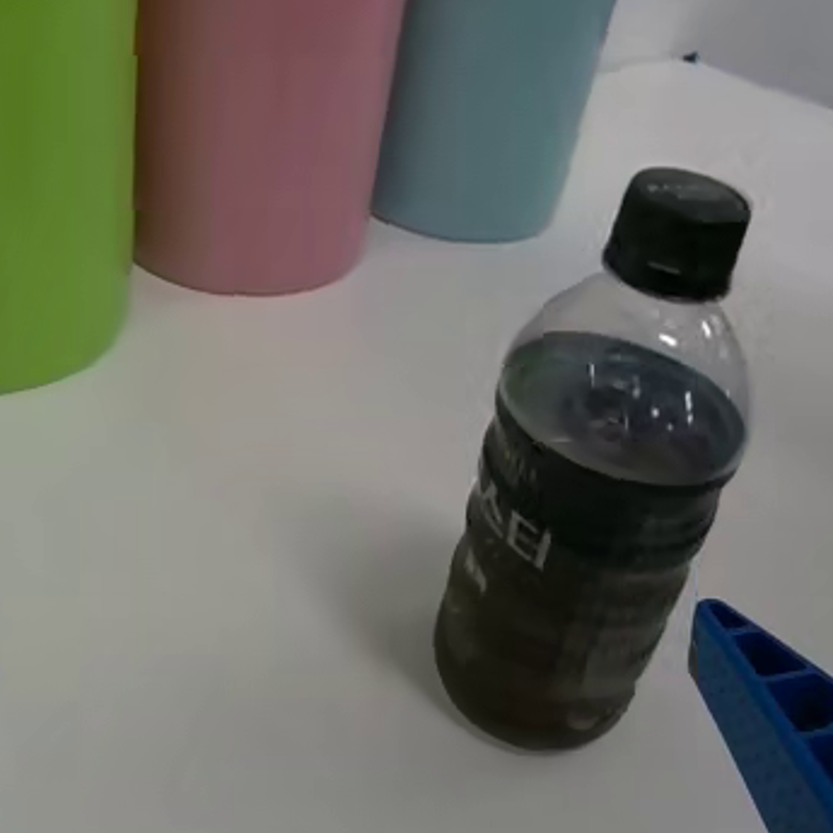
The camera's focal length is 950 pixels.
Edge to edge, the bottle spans 64 millimetres.
